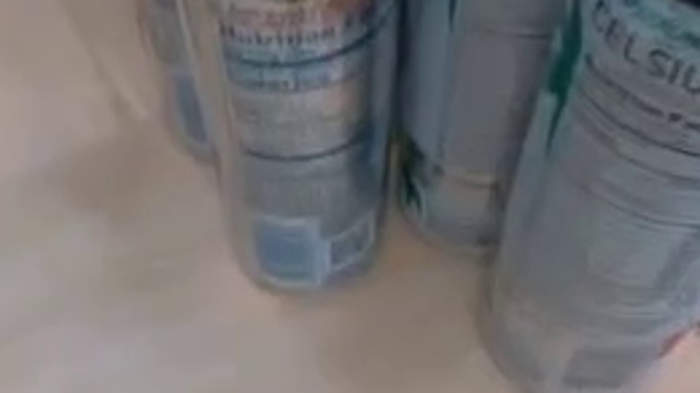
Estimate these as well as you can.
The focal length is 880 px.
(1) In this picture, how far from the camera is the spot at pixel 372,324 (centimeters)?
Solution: Approximately 28.7 centimeters.
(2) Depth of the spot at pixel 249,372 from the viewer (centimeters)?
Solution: Approximately 27.7 centimeters.
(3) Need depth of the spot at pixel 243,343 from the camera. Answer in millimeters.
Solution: Approximately 283 millimeters.
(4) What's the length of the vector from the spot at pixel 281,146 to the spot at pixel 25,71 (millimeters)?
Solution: Approximately 236 millimeters.
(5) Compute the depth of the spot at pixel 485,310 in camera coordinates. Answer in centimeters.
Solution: Approximately 27.4 centimeters.
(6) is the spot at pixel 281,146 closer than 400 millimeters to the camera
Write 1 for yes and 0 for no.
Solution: 1
